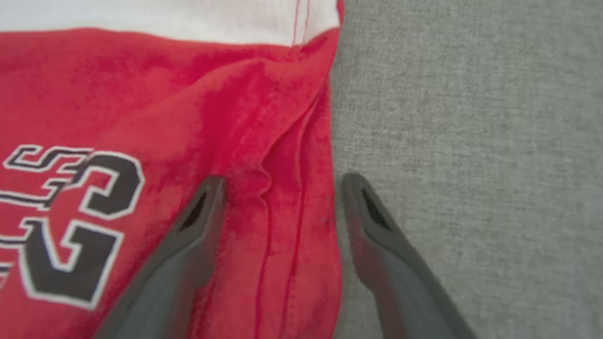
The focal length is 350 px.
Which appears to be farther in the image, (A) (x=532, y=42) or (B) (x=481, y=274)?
(A) (x=532, y=42)

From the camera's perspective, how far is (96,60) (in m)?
0.105

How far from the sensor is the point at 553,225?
97mm

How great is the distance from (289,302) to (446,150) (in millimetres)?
61

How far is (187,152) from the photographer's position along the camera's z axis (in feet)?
0.312

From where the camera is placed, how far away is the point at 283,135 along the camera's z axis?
0.099m

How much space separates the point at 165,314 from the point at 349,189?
0.178ft

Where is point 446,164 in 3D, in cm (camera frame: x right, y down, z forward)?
(4.1, -0.1, 10.2)

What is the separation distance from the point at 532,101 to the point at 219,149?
9.5 cm

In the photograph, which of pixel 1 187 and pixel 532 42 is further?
pixel 532 42

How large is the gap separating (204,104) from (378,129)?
2.07 inches

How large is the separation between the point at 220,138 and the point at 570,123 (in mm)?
103

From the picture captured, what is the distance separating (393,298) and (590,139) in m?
0.080

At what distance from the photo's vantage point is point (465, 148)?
10.3cm

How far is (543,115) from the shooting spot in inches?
4.21

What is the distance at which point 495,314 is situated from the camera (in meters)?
0.090

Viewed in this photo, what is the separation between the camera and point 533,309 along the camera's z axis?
0.296ft

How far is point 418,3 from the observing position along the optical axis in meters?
0.122

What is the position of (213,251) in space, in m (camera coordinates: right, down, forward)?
(-0.022, 0.020, 0.084)

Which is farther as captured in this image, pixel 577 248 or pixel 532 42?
pixel 532 42

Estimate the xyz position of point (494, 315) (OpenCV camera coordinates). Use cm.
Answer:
(4.7, 3.6, 9.0)
